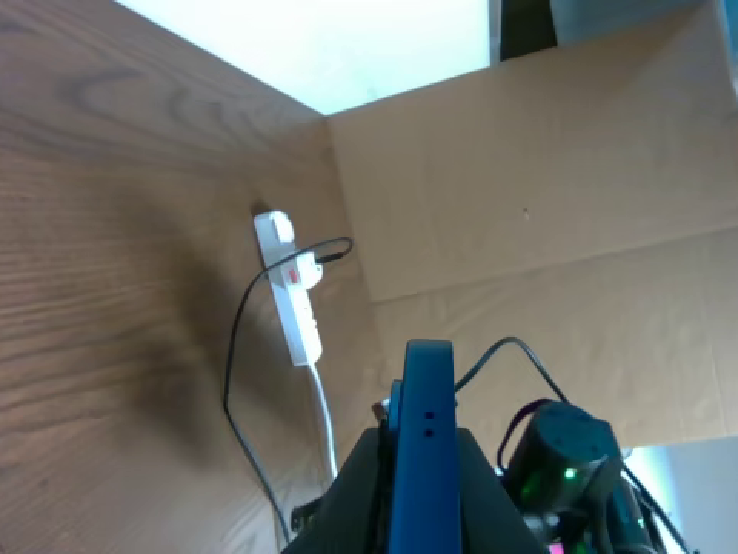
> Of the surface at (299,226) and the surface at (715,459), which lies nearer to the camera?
The surface at (299,226)
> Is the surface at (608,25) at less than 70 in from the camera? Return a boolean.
True
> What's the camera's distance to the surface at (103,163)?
17.2 in
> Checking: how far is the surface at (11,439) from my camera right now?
12.4 in
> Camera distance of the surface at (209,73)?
25.4 in
